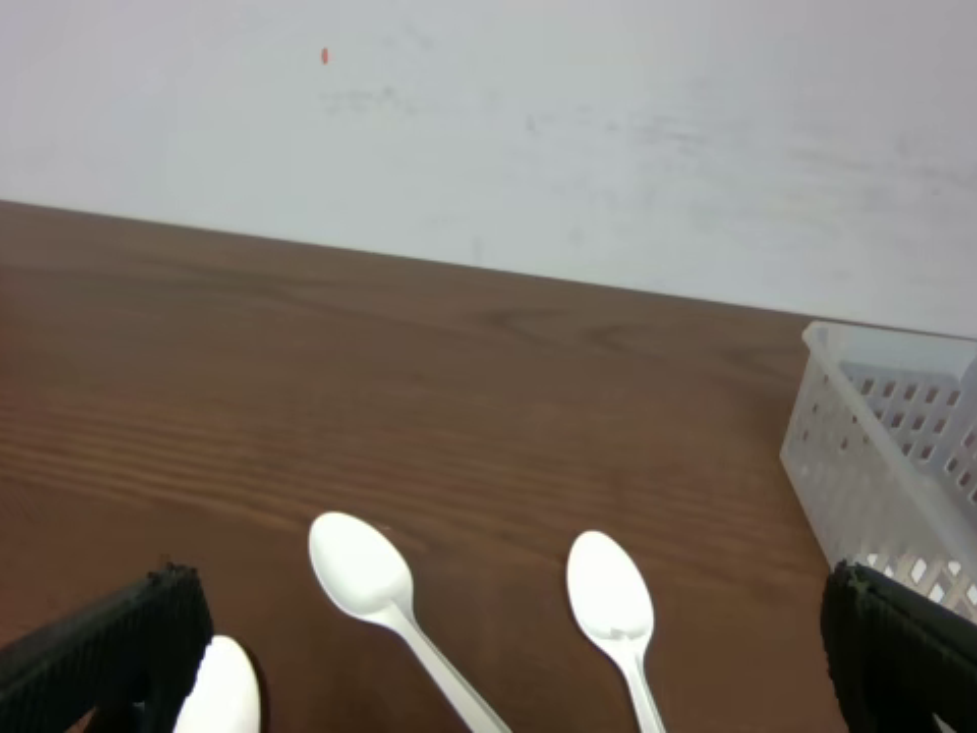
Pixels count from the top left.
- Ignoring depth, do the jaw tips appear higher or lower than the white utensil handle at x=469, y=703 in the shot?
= higher
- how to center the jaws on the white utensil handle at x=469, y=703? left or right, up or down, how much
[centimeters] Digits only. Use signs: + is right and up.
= -1.4, -15.6
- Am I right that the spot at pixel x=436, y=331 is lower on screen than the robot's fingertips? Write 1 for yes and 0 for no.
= 0
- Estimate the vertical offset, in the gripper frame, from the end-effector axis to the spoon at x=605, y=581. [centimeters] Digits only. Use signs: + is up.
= -14.9
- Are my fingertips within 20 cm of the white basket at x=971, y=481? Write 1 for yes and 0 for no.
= 0
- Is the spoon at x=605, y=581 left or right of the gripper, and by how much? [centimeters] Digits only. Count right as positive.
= 4.5
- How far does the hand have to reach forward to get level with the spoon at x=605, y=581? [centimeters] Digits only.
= 15.9
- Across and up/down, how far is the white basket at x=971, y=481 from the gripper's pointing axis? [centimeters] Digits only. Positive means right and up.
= 27.7, -16.0
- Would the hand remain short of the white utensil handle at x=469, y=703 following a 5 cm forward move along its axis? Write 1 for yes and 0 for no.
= 1
